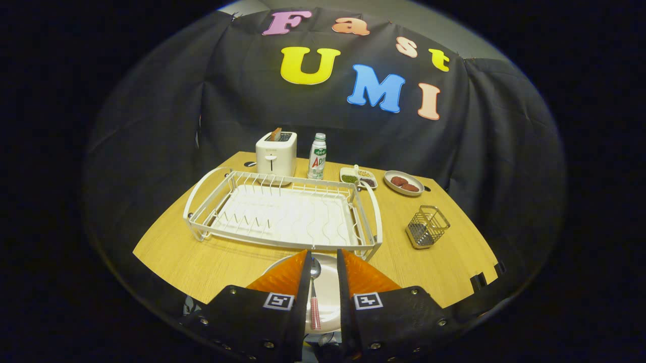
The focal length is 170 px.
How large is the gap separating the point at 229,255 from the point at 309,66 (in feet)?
3.360

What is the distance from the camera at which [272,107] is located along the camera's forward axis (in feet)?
2.543

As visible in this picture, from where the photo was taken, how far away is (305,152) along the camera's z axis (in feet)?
3.105

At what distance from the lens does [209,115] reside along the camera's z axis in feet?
2.356

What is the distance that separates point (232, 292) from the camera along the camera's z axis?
6.0cm

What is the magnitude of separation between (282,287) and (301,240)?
0.299 meters

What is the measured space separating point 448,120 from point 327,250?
121.2 centimetres

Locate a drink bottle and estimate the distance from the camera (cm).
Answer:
(317, 157), 58.0 cm

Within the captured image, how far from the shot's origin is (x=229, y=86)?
2.123 feet

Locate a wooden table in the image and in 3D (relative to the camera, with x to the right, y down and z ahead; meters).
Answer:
(212, 262), at (-0.252, 0.187, 0.261)

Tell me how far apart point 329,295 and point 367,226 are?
19.1 cm

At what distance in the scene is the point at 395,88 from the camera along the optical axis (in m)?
0.771

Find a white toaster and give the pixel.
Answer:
(275, 154)

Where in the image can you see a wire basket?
(427, 227)

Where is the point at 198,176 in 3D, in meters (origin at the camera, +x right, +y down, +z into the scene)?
(-0.829, -0.085, 0.824)

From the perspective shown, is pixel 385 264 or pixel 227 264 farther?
pixel 385 264

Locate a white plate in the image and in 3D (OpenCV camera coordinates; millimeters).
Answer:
(330, 297), at (7, 234, 243)

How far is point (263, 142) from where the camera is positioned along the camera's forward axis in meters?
0.510

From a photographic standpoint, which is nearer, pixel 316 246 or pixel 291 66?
pixel 316 246

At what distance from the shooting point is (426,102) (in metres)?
0.808

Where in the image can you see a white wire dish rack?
[282, 212]

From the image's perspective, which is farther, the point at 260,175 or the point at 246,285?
the point at 260,175

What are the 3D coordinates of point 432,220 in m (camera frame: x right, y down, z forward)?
(0.318, 0.110, 0.416)
